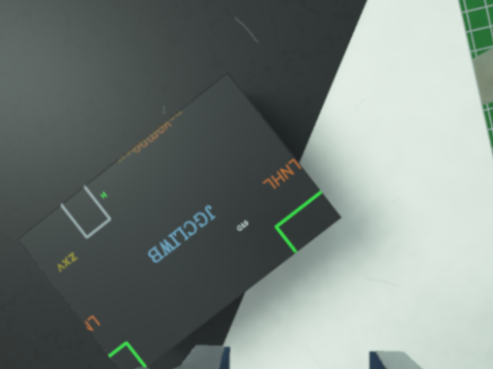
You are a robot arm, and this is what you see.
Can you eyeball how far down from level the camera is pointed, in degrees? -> 87 degrees
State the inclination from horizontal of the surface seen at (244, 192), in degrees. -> 0 degrees
